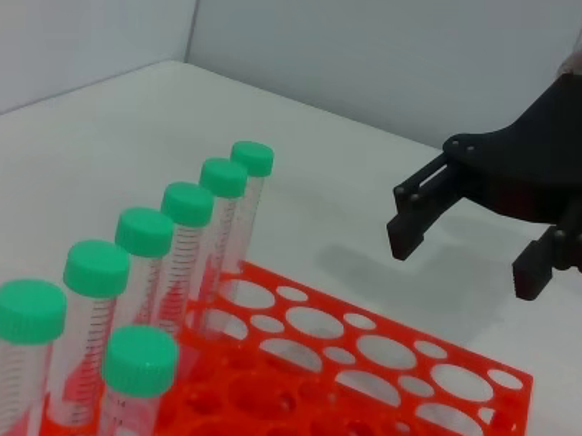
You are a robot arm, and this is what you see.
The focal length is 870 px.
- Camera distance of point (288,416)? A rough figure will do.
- ~14 inches
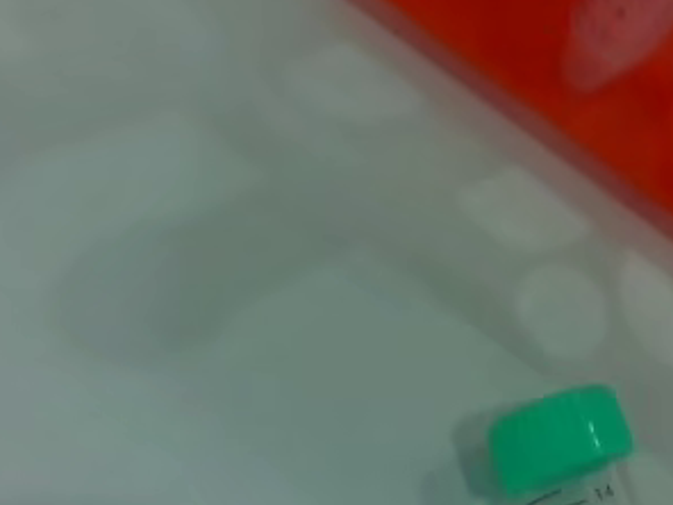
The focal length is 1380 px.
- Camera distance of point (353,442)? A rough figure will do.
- ~8 inches
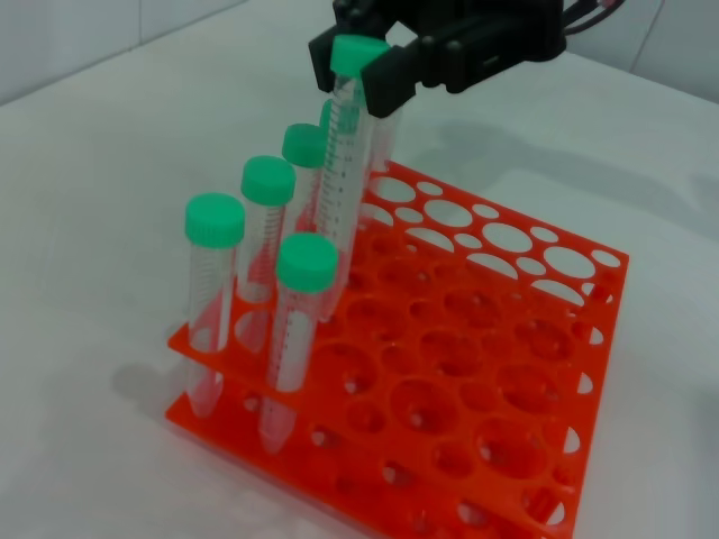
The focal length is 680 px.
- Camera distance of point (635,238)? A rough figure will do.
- ~20 inches
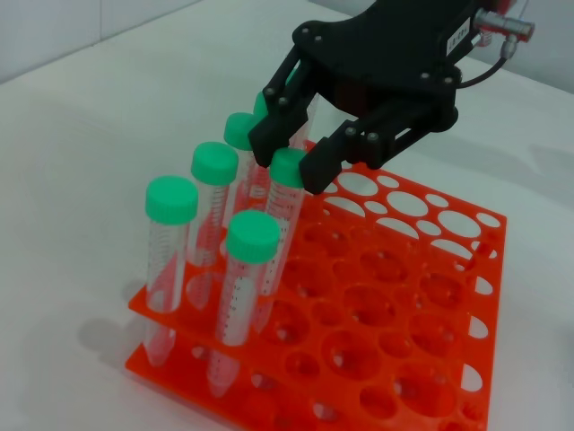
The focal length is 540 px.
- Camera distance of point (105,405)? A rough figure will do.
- ~10 inches
